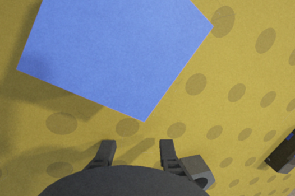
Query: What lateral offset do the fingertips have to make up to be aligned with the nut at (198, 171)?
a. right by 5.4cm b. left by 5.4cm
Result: a
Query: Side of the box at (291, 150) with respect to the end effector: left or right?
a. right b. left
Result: a
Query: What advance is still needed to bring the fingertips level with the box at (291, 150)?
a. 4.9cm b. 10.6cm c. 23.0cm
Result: a
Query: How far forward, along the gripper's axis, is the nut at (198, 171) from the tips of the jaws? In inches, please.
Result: 0.3in
